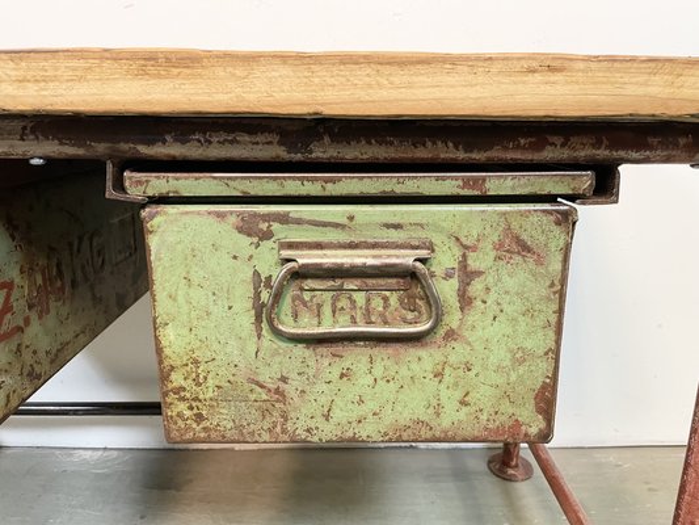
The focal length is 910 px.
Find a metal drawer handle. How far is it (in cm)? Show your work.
Location: (354, 268)
Edges: (272, 288), (434, 288)
Size in the image = 434 - 272 = 162 px
True size ≈ 11.9 cm
Distance = focal length × true size / size in the image = 910 × 11.9 / 162 = 66.8 cm
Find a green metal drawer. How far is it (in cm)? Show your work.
Location: (358, 320)
Edges: (154, 316), (559, 320)
Size in the image = √((559 - 154)² + (320 - 316)²) = 405 px
True size ≈ 30.3 cm
Distance = focal length × true size / size in the image = 910 × 30.3 / 405 = 68.1 cm
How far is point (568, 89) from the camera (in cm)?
60.6
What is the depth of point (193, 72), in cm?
59.6
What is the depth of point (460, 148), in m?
0.65
